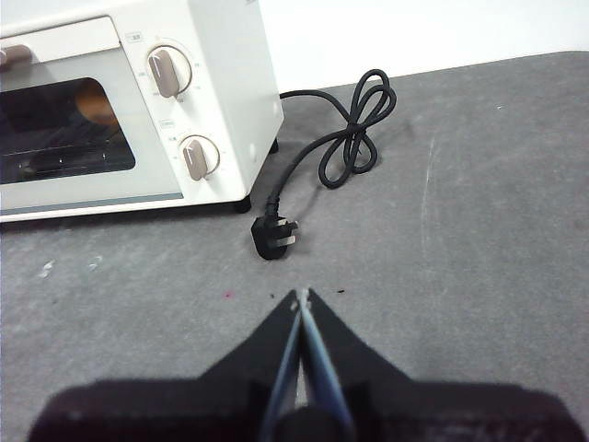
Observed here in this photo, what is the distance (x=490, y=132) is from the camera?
1.593 ft

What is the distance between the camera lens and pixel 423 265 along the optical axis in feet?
1.04

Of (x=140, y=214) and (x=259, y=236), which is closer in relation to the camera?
(x=259, y=236)

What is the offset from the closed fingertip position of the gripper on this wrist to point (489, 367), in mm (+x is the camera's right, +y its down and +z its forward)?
(107, 59, 104)

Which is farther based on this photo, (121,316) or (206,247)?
(206,247)

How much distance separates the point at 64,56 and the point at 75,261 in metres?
0.19

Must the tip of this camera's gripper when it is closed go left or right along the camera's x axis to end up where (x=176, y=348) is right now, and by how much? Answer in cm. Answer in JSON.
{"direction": "left", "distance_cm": 8.8}

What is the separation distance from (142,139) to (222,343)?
0.20 meters

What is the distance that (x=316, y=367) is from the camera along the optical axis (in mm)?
97

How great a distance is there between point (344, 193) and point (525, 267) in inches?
7.34

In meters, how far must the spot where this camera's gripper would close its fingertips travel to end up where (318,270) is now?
0.20

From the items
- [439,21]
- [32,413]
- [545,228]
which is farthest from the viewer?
[439,21]

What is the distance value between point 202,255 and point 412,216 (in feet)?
0.64

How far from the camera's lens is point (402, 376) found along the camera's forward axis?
8.2 centimetres

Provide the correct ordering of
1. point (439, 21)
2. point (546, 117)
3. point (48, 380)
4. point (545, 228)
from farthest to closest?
1. point (439, 21)
2. point (546, 117)
3. point (545, 228)
4. point (48, 380)

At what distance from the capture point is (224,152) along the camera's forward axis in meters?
0.37

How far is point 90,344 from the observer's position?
31.0cm

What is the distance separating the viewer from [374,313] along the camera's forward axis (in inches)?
11.29

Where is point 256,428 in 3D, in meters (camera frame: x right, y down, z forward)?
(-0.007, 0.032, 0.064)

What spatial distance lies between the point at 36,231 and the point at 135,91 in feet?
0.80

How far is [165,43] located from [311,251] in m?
0.20

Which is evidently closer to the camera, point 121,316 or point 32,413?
point 32,413

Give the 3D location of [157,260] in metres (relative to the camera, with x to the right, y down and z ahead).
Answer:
(-0.135, 0.038, 0.389)

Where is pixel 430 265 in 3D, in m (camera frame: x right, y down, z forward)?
(0.098, 0.035, 0.317)

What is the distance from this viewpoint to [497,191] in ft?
1.25

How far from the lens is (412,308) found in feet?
0.93

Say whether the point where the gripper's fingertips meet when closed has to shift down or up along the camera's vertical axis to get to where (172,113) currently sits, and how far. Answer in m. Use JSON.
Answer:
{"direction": "up", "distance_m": 0.116}
